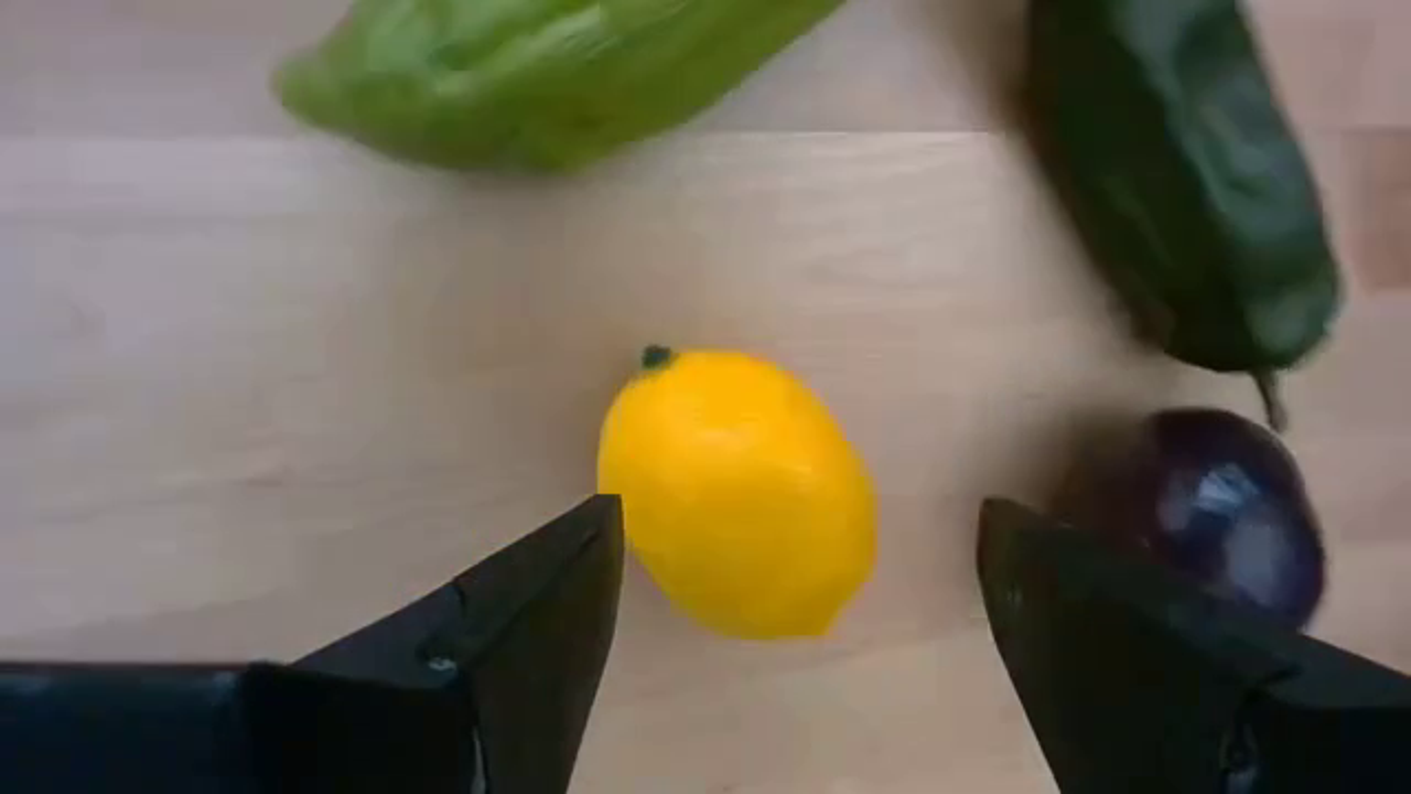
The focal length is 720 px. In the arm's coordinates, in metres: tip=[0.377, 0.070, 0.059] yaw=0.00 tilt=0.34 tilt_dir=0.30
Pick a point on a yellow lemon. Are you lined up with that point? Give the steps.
Yellow lemon: pixel (739, 490)
Spot straight below the gripper: (728, 480)
Error right in the image ~ 0.002 m
Error up in the image ~ -0.002 m
Image right, in the arm's axes = (cos(yaw), sin(yaw)) = (cos(0.00), sin(0.00)) = (1.000, 0.000)
Image up, in the arm's axes = (-sin(yaw), cos(yaw)) = (0.000, 1.000)
Move = error right * image right + error up * image up = 0.002 * (1.000, 0.000) + (-0.002) * (0.000, 1.000) = (0.002, -0.002) m
New position = tip + move = (0.377, 0.070) + (0.002, -0.002) = (0.379, 0.068) m
Distance to move = sqrt(0.002**2 + (-0.002)**2) = 0.003 m
Lined up (within 0.02 m)? 0.003 < 0.02, so yes
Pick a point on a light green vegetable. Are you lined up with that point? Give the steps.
Light green vegetable: pixel (541, 69)
Spot straight below the gripper: (728, 480)
Error right in the image ~ -0.029 m
Error up in the image ~ 0.067 m
Image right, in the arm's axes = (cos(yaw), sin(yaw)) = (cos(0.00), sin(0.00)) = (1.000, 0.000)
Image up, in the arm's axes = (-sin(yaw), cos(yaw)) = (0.000, 1.000)
Move = error right * image right + error up * image up = -0.029 * (1.000, 0.000) + 0.067 * (0.000, 1.000) = (-0.029, 0.067) m
New position = tip + move = (0.377, 0.070) + (-0.029, 0.067) = (0.348, 0.137) m
Distance to move = sqrt((-0.029)**2 + 0.067**2) = 0.073 m
Lined up (within 0.02 m)? 0.073 >= 0.02, so no
